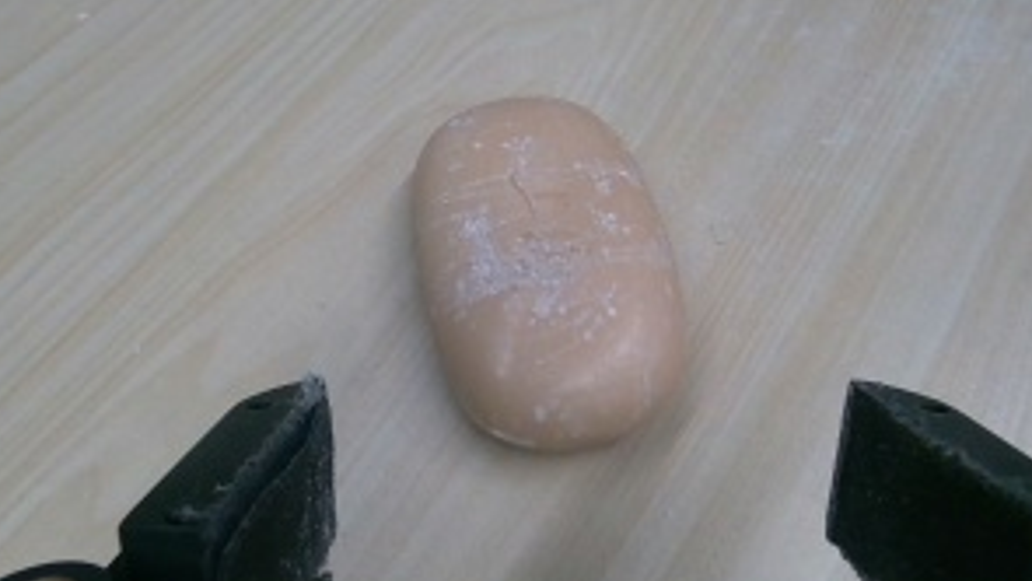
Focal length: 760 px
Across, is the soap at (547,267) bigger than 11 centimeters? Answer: no
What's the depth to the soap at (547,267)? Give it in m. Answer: 0.162
